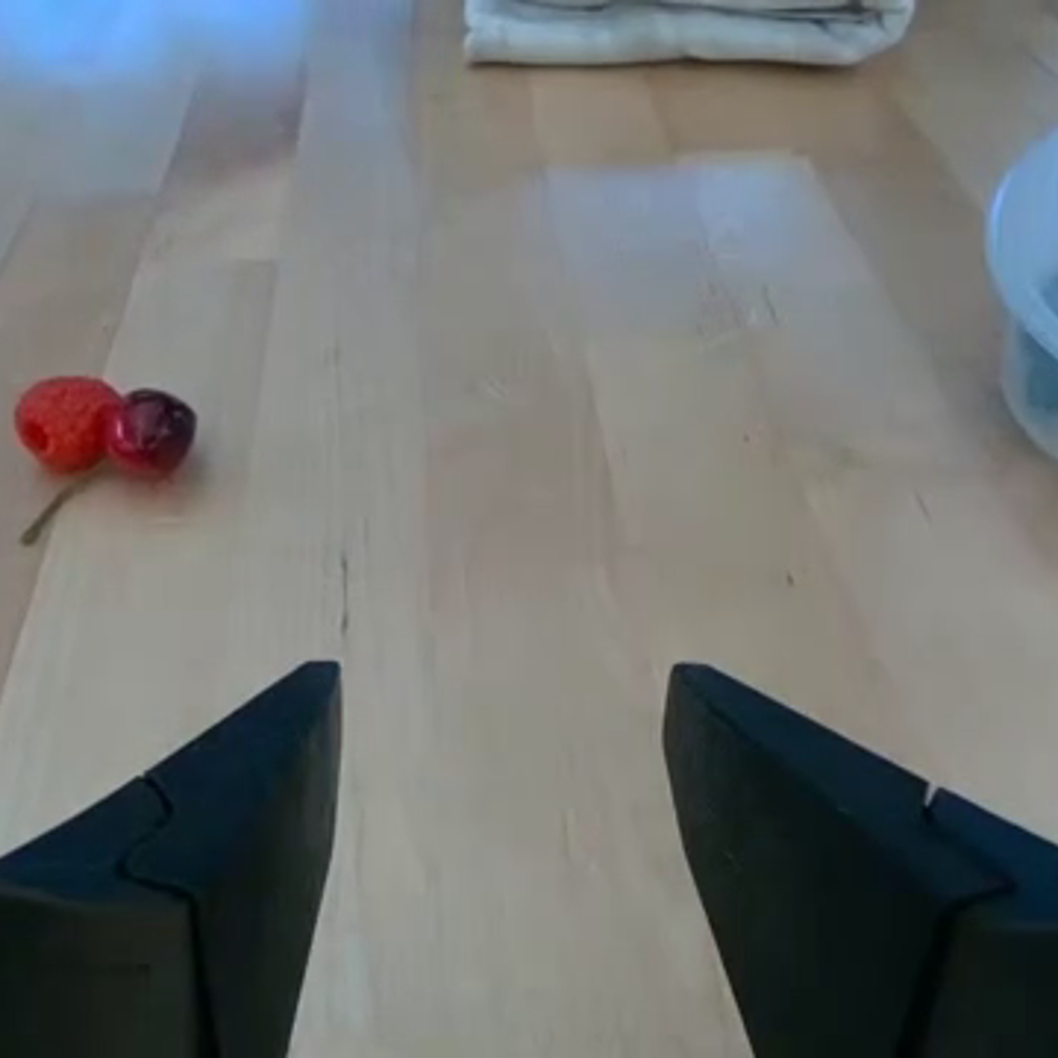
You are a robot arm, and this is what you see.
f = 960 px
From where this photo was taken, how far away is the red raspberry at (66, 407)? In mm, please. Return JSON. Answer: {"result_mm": 239}
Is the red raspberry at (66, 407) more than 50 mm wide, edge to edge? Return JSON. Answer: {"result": false}
